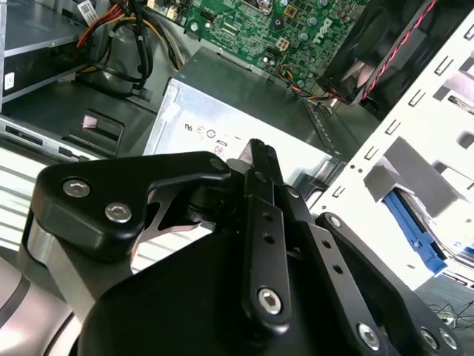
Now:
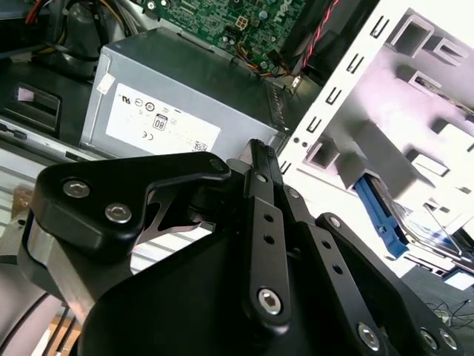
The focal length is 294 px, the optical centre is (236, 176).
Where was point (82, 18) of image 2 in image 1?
[124, 38]
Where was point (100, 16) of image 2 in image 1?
[144, 37]
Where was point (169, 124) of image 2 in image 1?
[228, 149]
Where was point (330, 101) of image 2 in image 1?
[389, 132]
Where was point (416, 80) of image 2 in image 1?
[448, 99]
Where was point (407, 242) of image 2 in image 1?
[445, 257]
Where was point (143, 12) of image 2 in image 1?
[184, 32]
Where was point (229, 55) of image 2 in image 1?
[267, 74]
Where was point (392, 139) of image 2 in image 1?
[420, 153]
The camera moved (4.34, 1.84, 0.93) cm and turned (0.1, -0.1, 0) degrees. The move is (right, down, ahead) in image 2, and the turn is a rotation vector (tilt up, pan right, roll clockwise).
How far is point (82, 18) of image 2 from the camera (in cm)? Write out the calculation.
Match in image 1: (124, 38)
Lens distortion: small
Corrected for the turn = (124, 38) rotated by (-0.1, 0.1, 0) degrees = (125, 39)
Disparity in x = 125 − 82 = 43 px
Pixels from centre = 125 − 236 = -111 px
Depth = (focal length × move right − pixels from centre × move ahead) / disparity = (294 × 4.34 − (-111) × 0.93) / 43 = (1275.96 − (-103.23)) / 43 = 1379.19 / 43 = 32.1 cm
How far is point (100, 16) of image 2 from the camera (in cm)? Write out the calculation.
Match in image 1: (144, 37)
Lens distortion: small
Corrected for the turn = (144, 37) rotated by (-0.1, 0.1, 0) degrees = (145, 38)
Disparity in x = 145 − 100 = 45 px
Pixels from centre = 145 − 236 = -91 px
Depth = (focal length × move right − pixels from centre × move ahead) / disparity = (294 × 4.34 − (-91) × 0.93) / 45 = (1275.96 − (-84.63)) / 45 = 1360.59 / 45 = 30.2 cm
